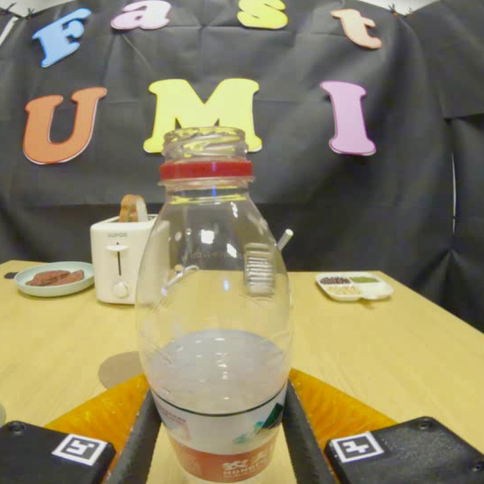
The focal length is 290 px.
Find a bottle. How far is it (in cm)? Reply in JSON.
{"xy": [212, 292], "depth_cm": 8.8}
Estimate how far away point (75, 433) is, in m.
0.076
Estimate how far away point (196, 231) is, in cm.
9.1
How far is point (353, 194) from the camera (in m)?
0.794
